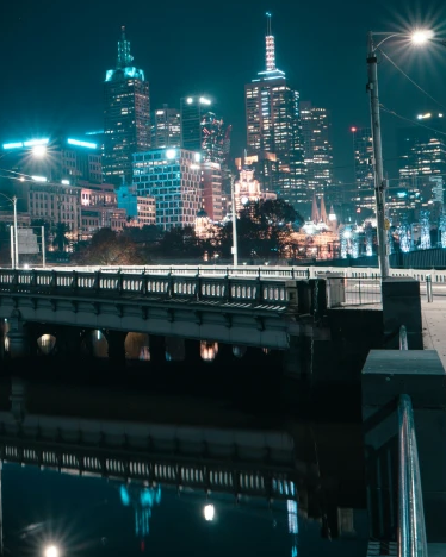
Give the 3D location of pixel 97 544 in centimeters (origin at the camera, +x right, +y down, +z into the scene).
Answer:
(-254, 541, 1421)

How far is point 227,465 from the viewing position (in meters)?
18.4

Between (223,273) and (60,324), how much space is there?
62.6 ft

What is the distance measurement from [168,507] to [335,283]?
34.2ft

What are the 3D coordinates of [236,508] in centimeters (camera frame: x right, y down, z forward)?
(32, 519, 1555)

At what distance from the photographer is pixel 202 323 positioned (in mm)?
27933

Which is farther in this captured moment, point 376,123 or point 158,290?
point 158,290

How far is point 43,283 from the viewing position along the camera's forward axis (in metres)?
35.3

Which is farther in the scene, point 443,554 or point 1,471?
point 1,471

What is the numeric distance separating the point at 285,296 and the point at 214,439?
636 cm

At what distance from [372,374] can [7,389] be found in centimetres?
2812

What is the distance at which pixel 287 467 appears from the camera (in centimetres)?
1781

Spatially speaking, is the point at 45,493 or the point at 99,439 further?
the point at 99,439

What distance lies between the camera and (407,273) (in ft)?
159

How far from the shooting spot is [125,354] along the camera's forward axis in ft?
135

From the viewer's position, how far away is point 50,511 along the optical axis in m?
16.5

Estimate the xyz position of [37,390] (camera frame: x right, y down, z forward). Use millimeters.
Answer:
(-8195, 4985, 30923)

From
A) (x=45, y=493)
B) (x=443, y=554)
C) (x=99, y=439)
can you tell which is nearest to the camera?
(x=443, y=554)

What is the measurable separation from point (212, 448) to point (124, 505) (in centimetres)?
413

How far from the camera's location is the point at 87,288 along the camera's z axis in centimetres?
3247

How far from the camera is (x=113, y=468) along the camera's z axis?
1940 cm

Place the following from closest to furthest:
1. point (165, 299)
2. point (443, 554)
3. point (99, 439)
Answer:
1. point (443, 554)
2. point (99, 439)
3. point (165, 299)

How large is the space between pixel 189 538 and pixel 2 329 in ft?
116
